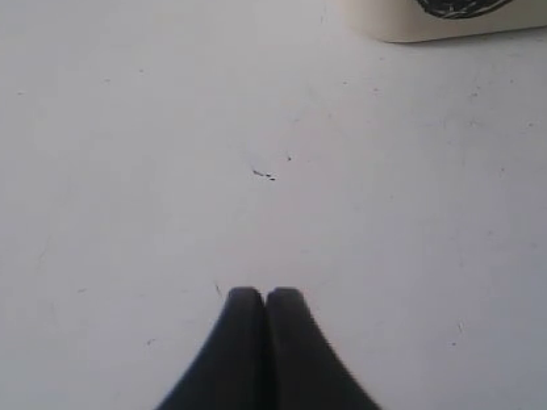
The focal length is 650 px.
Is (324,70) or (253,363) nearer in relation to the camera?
(253,363)

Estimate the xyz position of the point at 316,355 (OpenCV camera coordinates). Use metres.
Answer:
(0.006, 0.021, 0.093)

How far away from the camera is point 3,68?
1.384 feet

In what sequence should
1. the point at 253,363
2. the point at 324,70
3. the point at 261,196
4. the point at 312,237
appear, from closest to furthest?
the point at 253,363 < the point at 312,237 < the point at 261,196 < the point at 324,70

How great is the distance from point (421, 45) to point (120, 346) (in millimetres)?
242

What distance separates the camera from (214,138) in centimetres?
34.9

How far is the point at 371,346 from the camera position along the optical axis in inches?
10.04

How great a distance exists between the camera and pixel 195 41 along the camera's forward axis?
1.365 feet

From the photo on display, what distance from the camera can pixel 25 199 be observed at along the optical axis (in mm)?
335

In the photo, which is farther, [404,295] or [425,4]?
[425,4]

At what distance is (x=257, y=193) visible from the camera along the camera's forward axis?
317 millimetres

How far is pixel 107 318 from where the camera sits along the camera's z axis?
0.279m

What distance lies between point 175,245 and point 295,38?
171 millimetres

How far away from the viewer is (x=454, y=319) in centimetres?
25.8

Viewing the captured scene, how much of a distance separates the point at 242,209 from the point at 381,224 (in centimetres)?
6.6

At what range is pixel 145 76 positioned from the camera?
39.6 cm

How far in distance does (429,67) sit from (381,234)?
0.412ft

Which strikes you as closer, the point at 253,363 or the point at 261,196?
the point at 253,363

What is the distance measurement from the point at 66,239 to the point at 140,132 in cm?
7.9

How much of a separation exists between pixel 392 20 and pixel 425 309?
0.178 meters

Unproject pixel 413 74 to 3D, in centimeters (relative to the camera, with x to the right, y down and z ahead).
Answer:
(7.9, -7.4, 36.5)

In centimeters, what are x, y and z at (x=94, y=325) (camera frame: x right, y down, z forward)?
(-7.6, 5.1, 27.7)

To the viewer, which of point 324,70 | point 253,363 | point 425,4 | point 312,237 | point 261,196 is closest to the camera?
point 253,363
